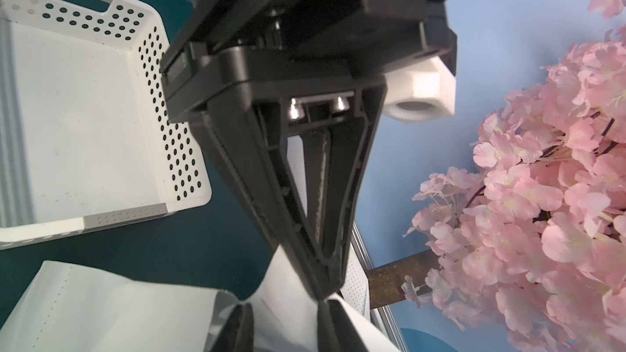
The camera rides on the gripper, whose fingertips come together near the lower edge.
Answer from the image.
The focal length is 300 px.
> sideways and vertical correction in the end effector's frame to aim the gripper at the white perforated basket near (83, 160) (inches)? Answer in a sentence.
Go 10 inches left and 3 inches down.
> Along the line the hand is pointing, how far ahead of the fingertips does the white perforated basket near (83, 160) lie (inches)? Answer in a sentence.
It's 10 inches.
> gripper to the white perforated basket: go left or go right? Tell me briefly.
Left for the white perforated basket.
